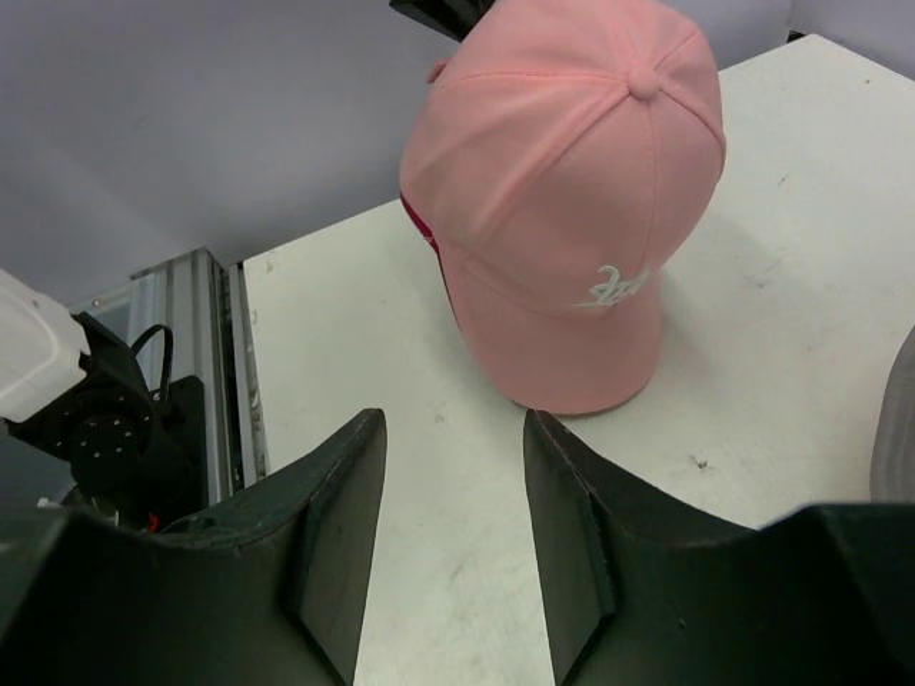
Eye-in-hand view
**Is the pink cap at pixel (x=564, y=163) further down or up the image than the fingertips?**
up

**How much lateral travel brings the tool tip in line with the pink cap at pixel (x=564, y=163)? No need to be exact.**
right 5cm

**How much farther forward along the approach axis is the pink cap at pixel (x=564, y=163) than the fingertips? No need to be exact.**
14cm

